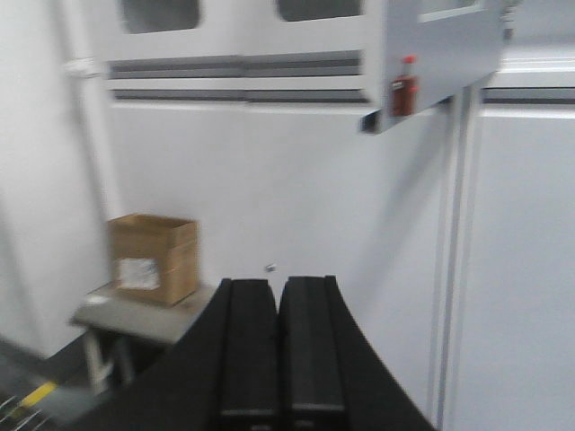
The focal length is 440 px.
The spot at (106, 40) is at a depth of 111.2 cm.
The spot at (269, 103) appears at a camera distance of 94.4 cm.
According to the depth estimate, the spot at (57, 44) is 126.2 cm from the camera.
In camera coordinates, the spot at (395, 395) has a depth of 7.6 cm.
